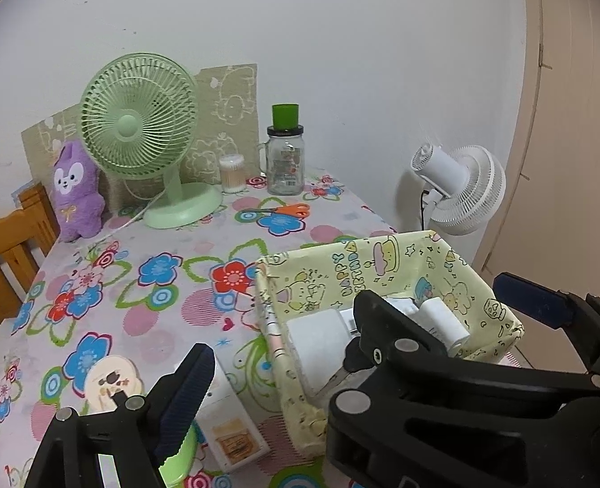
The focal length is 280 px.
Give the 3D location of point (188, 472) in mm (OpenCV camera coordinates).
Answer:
(-97, 187, 157)

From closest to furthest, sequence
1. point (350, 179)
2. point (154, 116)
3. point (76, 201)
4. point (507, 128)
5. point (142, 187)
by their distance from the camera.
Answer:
point (154, 116), point (76, 201), point (142, 187), point (350, 179), point (507, 128)

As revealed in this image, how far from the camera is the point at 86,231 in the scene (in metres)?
0.46

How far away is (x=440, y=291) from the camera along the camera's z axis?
264 mm

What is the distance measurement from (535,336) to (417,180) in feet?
3.18

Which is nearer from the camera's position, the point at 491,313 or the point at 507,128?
the point at 491,313

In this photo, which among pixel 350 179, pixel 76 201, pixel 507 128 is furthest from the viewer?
pixel 507 128

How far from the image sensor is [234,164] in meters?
0.56

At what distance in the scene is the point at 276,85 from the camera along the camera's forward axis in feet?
1.87

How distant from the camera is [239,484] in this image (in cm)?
15.6

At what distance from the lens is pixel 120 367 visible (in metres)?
0.23

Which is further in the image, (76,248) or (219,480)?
(76,248)

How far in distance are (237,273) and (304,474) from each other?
268mm

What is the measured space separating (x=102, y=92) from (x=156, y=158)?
0.15 m

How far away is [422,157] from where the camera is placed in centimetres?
67.8

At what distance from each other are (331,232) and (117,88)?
41.9 cm

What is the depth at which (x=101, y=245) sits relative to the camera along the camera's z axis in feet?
1.45

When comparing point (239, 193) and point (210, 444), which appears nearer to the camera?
point (210, 444)

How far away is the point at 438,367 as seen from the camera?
0.196 ft

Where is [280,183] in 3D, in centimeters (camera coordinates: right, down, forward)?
(-4.0, -12.4, 55.1)

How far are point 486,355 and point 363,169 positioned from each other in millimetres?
695

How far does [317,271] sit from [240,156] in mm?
409

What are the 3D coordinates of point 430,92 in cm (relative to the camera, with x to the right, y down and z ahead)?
(39.4, -48.2, 69.2)
